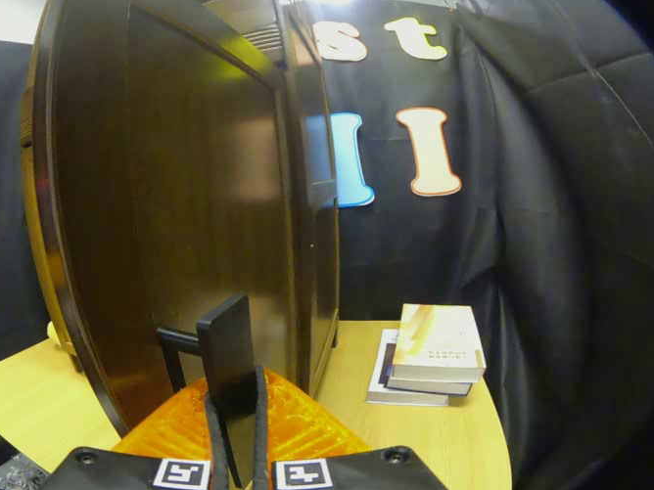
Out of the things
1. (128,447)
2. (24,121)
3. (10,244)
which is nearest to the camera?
(128,447)

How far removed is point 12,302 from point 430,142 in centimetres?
159.8

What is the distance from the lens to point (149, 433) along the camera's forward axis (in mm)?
76

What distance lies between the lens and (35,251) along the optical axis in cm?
41.2

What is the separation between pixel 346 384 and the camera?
22.99 inches

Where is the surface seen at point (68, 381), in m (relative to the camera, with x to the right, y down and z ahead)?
(-0.558, 0.373, 0.464)

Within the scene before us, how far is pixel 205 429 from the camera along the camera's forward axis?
0.085 m

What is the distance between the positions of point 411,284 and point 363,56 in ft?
2.732

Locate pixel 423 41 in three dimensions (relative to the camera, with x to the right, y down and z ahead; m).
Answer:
(0.409, -0.792, 0.857)

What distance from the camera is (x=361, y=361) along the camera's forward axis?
673mm

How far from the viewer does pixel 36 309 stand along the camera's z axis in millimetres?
785

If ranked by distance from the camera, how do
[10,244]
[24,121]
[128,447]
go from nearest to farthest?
1. [128,447]
2. [24,121]
3. [10,244]

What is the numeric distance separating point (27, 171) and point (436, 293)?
3.651 feet

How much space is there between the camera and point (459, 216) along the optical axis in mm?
892

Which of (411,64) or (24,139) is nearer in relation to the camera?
(24,139)

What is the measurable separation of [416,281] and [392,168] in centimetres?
38.3

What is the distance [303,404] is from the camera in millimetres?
110

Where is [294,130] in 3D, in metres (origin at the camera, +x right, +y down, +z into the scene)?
(-0.030, -0.138, 0.314)

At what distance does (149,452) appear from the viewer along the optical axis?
6.5 centimetres

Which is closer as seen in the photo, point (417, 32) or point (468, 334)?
point (468, 334)

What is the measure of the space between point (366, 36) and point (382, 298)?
98.2 cm

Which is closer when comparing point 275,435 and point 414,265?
point 275,435

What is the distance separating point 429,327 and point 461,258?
1.325 feet
